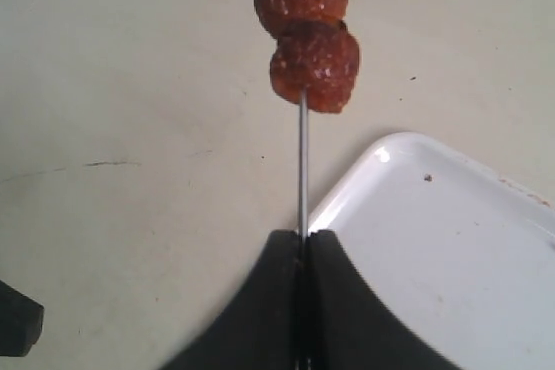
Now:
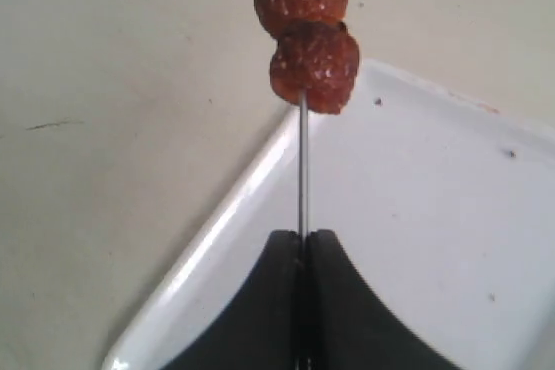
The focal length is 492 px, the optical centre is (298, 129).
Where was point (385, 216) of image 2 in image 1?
[429, 297]
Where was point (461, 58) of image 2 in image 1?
[512, 144]
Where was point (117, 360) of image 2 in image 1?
out of view
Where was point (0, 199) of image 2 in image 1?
[55, 231]
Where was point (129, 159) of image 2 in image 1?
[180, 206]
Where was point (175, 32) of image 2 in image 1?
[233, 86]
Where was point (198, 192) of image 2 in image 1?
[245, 247]
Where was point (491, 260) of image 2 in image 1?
[535, 356]
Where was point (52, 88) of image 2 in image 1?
[112, 128]
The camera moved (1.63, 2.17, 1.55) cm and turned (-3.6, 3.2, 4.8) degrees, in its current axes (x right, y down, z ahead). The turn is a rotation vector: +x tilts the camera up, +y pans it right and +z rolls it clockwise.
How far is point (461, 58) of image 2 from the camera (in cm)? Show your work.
Same point in image 1: (512, 144)
Lens distortion: small
With the camera's turn undone = (512, 144) rotated by (3.6, -3.2, -4.8) degrees = (480, 97)
Parallax in y = 97 − 58 = 39 px
Pixels from centre = 97 − 129 = -32 px
Depth = (focal length × move down − pixels from centre × move ahead) / parallax = (492 × 2.17 − (-32) × 1.55) / 39 = (1067.64 − (-49.6)) / 39 = 1117.24 / 39 = 28.6 cm
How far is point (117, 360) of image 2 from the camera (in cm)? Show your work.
Same point in image 1: out of view, so can't triangulate
Depth by eye ≈ 28.2 cm
